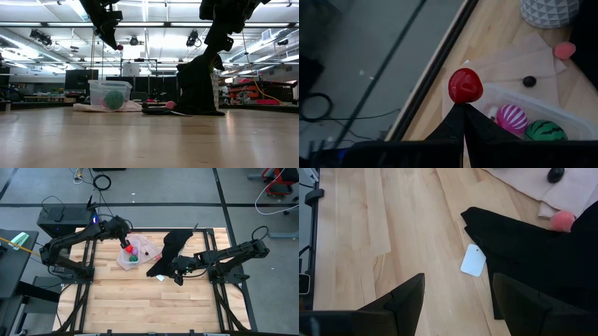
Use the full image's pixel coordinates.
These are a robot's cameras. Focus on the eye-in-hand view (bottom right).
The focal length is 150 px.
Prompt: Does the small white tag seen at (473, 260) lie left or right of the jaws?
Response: right

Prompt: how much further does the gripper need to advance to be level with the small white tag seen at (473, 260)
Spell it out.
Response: fifteen centimetres

